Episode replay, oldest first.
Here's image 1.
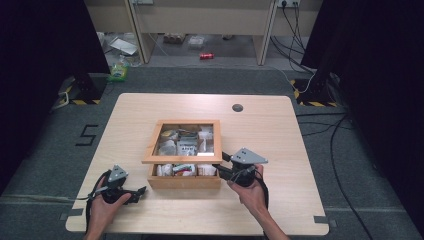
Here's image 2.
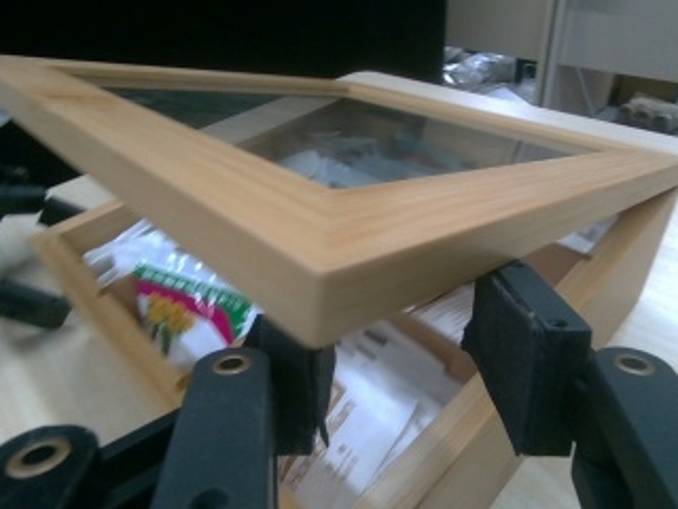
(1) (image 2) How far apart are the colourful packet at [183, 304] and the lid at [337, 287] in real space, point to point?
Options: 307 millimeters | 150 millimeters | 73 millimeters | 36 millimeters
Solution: 150 millimeters
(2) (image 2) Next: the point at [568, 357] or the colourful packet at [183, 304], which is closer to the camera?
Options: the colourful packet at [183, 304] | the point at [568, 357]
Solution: the point at [568, 357]
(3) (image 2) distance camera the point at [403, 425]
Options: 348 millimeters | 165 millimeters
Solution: 165 millimeters
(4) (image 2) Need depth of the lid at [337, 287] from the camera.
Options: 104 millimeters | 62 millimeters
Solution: 62 millimeters
